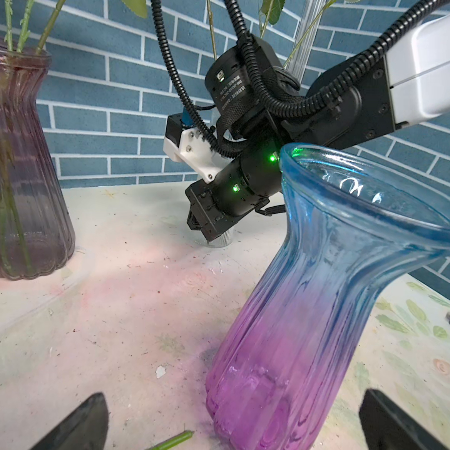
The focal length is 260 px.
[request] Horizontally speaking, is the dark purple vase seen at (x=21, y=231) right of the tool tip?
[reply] No.
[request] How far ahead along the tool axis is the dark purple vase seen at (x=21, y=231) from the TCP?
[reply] 19.8 centimeters.
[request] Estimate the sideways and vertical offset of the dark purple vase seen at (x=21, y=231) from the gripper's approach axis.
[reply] 23.4 centimeters left, then 2.6 centimeters down.
